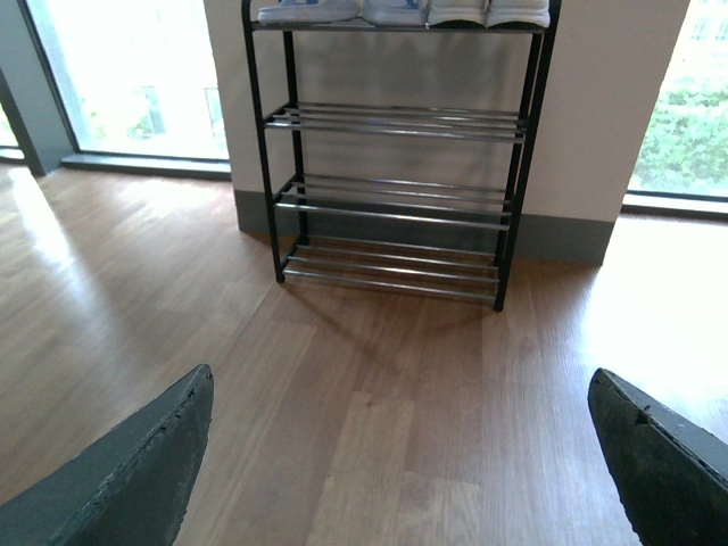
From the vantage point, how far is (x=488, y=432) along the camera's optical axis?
68.9 centimetres

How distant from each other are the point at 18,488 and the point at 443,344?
0.69 metres

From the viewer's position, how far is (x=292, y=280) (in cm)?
104.3

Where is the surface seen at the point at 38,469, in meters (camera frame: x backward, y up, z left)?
(-0.644, -0.274, 0.468)

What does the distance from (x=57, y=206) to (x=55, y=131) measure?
442 millimetres

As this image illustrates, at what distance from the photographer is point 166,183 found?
5.029 ft

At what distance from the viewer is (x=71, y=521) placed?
0.06 meters

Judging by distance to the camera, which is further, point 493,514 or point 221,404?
point 221,404

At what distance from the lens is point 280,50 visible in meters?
1.02

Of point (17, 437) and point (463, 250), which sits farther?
point (463, 250)

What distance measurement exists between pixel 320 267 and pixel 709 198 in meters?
1.20

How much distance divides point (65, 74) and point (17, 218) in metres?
0.63

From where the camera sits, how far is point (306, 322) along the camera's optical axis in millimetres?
913

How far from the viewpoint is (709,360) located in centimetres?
82.3

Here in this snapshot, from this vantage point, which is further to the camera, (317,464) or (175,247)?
(175,247)

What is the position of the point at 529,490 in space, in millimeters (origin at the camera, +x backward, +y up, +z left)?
(-612, -289, -225)

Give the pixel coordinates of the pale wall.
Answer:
(603, 102)

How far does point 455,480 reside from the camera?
0.63 metres
